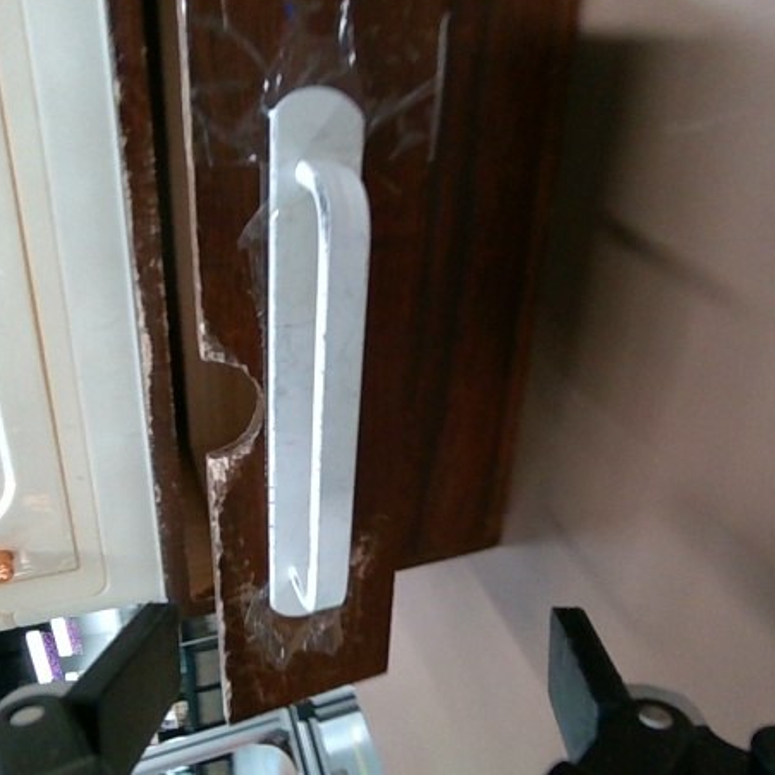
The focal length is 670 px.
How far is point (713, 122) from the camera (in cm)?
24.9
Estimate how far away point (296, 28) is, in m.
0.197
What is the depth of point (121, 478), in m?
0.338
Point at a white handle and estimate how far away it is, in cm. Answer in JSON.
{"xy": [320, 241], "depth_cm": 19.7}
